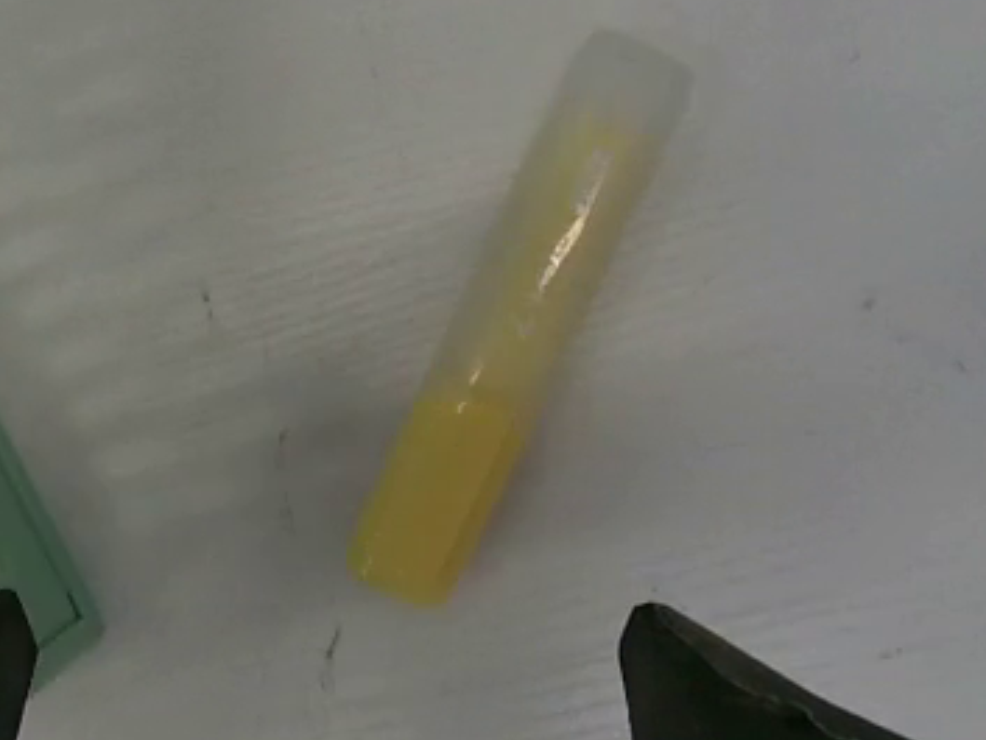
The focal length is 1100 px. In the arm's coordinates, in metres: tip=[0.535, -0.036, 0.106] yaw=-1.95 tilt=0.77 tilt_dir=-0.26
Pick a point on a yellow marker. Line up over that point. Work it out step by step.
Yellow marker: pixel (621, 101)
Going straight down, the gripper lands at: (381, 543)
Offset right in the picture ≈ 0.046 m
Offset up in the picture ≈ 0.087 m
Picture right, in the arm's axes = (cos(yaw), sin(yaw)) = (cos(-1.95), sin(-1.95)) = (-0.370, -0.929)
Picture up, in the arm's axes = (-sin(yaw), cos(yaw)) = (0.929, -0.370)
Move = offset right × picture right + offset up × picture up = 0.046 × (-0.370, -0.929) + 0.087 × (0.929, -0.370) = (0.064, -0.075) m
New position = tip + move = (0.535, -0.036) + (0.064, -0.075) = (0.599, -0.111) m
Length of the move = √(0.064² + (-0.075)²) = 0.099 m
Already lined up (within 0.02 m)? 0.099 ≥ 0.02, so no
